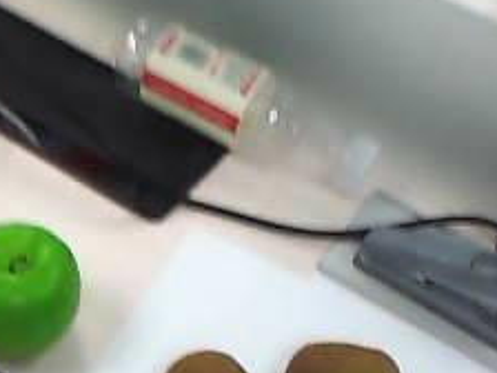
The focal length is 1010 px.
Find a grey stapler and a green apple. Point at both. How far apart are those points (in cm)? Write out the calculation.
Grey stapler: pixel (484, 289), depth ≈ 64.6 cm
Green apple: pixel (16, 285), depth ≈ 58.4 cm
Difference across the image ≈ 28.9 cm
Depth difference = 64.6 − 58.4 = 6.2 cm
Distance = √(difference across the image² + depth difference²) = √(28.9² + 6.2²) = 29.6 cm
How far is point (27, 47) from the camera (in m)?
0.809
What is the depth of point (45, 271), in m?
0.592
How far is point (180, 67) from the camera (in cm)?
73.4
